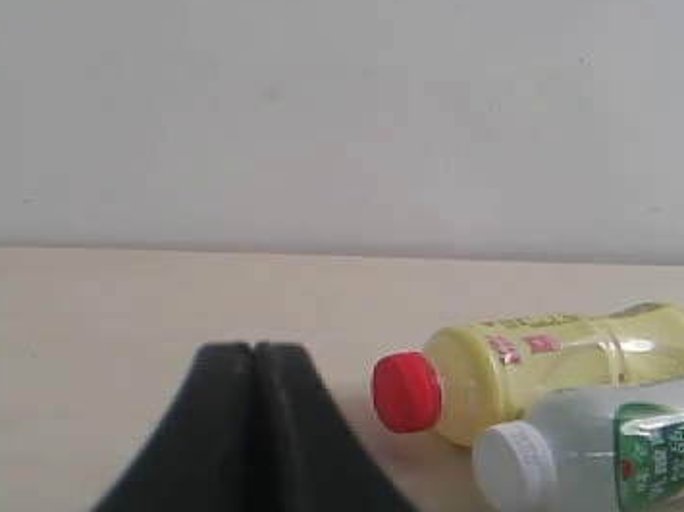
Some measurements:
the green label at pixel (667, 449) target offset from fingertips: 19.3 centimeters right, 21.1 centimeters down and 27.0 centimeters forward
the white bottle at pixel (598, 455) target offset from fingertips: 15.7 centimeters right, 20.7 centimeters down and 26.0 centimeters forward
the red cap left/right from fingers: 7.8 centimeters right
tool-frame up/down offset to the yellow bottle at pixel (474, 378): 20.4 centimeters down
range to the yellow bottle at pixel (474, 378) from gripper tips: 39.5 centimeters
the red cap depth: 49.1 centimeters
